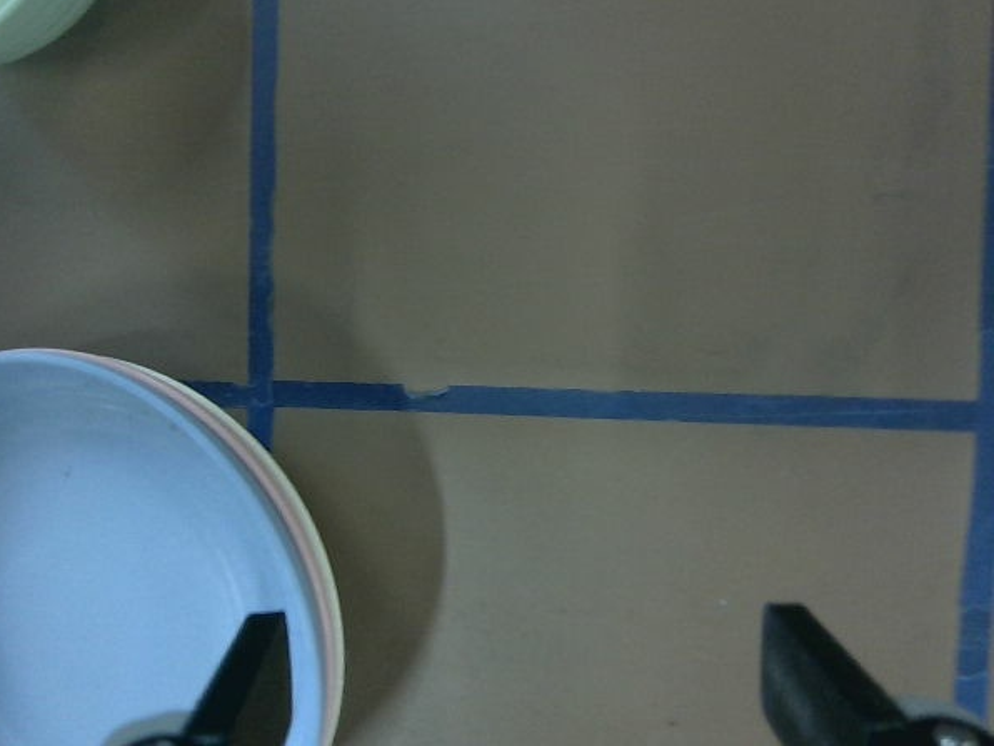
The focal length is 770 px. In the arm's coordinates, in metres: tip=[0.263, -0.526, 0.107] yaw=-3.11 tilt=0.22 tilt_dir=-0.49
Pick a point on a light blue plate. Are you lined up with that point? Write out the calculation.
Light blue plate: at (105, 544)
Spot straight below the gripper: (561, 519)
Offset right in the image ≈ -0.170 m
Offset up in the image ≈ -0.012 m
Image right, in the arm's axes = (cos(yaw), sin(yaw)) = (cos(-3.11), sin(-3.11)) = (-1.000, -0.032)
Image up, in the arm's axes = (-sin(yaw), cos(yaw)) = (0.032, -1.000)
Move = offset right × image right + offset up × image up = -0.170 × (-1.000, -0.032) + (-0.012) × (0.032, -1.000) = (0.170, 0.017) m
New position = tip + move = (0.263, -0.526) + (0.170, 0.017) = (0.433, -0.509) m
Distance to move = √(0.170² + 0.017²) = 0.171 m
Lined up (within 0.02 m)? 0.171 ≥ 0.02, so no
